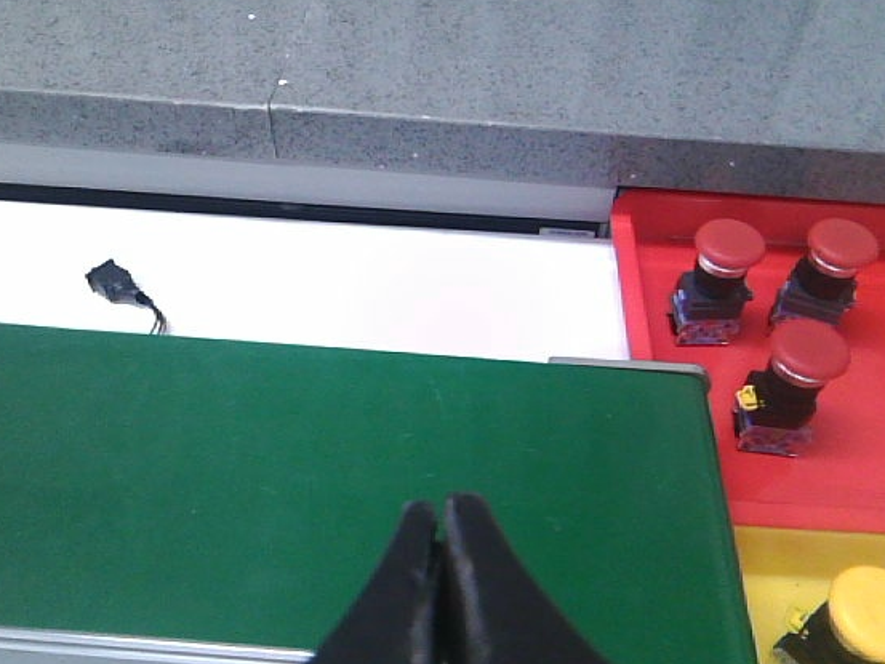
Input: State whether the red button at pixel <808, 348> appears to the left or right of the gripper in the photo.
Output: Right.
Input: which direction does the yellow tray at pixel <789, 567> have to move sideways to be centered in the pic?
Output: Left.
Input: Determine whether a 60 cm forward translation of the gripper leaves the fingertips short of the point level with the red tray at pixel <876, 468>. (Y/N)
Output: N.
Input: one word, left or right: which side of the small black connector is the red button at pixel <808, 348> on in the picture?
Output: Right.
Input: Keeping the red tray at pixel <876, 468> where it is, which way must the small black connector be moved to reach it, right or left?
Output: Right.
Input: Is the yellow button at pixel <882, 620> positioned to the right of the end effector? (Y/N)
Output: Y.
